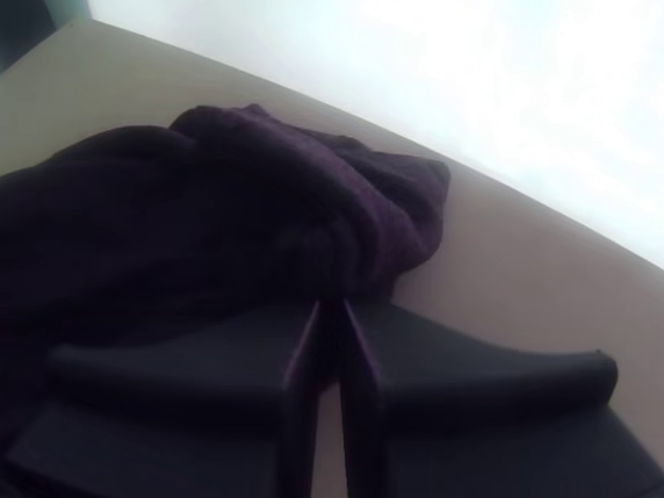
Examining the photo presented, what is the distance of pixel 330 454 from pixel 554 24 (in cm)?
35.6

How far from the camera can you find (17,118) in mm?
325

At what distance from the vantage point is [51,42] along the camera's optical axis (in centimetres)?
41.2

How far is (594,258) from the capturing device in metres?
0.222

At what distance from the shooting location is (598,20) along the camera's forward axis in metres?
0.233

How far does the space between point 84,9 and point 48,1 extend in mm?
451

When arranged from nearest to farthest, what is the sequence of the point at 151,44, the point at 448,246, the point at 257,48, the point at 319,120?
the point at 448,246 → the point at 319,120 → the point at 151,44 → the point at 257,48

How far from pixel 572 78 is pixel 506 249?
19.2cm

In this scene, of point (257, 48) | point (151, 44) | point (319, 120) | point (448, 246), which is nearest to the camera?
point (448, 246)

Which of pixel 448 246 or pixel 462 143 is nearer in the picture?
pixel 448 246

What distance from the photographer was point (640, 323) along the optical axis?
0.644 feet

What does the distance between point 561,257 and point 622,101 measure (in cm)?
17.9

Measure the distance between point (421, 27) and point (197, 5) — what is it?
1.218ft

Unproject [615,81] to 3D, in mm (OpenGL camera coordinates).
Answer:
(250, 136, -260)

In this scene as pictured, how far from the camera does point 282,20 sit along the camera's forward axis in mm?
437

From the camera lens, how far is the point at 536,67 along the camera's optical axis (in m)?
0.301

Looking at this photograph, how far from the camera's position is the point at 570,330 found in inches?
7.92

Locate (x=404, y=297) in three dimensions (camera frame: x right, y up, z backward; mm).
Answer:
(40, -28, -220)

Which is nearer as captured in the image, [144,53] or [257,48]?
[144,53]

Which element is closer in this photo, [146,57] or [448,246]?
[448,246]

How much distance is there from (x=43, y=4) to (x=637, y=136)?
1707 mm

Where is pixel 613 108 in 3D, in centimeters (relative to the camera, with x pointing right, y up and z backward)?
(25.6, 11.7, -27.7)

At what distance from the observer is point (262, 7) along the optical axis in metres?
0.440
